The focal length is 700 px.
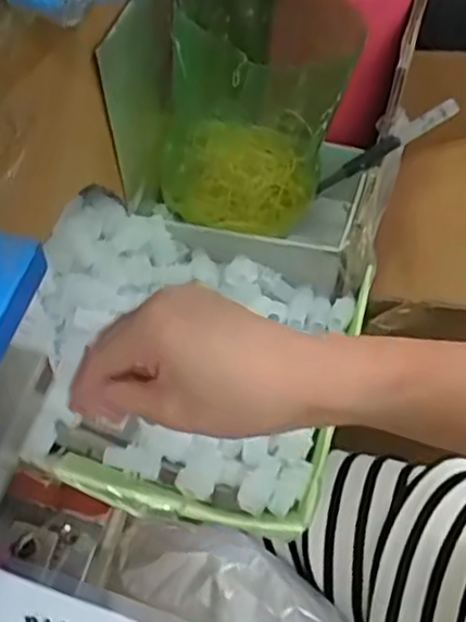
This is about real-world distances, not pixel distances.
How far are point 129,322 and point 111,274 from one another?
12.3 cm

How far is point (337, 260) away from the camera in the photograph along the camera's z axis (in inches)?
17.74

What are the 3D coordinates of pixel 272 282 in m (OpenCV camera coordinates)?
(0.024, -0.019, 0.461)

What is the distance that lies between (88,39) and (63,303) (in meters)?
0.160

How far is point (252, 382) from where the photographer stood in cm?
31.3

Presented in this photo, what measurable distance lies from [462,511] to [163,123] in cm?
32.3

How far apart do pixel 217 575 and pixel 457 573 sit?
159 millimetres

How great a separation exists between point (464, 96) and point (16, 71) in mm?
912

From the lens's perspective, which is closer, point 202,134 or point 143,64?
point 143,64

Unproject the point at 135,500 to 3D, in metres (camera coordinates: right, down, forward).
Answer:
(-0.053, 0.102, 0.374)

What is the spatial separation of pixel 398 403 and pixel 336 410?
29 millimetres

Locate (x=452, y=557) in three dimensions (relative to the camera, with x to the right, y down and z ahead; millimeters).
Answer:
(145, 165, 491)

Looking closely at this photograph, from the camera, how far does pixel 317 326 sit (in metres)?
0.452

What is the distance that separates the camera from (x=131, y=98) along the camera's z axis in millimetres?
433

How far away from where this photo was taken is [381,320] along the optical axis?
0.757 m

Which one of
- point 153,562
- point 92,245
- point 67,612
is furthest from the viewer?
point 153,562

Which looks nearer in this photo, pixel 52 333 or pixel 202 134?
pixel 52 333

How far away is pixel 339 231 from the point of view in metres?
0.526

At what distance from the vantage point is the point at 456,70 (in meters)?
1.056

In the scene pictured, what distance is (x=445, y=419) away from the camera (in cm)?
33.7

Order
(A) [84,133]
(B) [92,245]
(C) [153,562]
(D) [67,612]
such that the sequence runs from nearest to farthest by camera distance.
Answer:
(D) [67,612]
(A) [84,133]
(B) [92,245]
(C) [153,562]

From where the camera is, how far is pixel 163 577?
487 mm

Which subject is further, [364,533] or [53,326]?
[364,533]
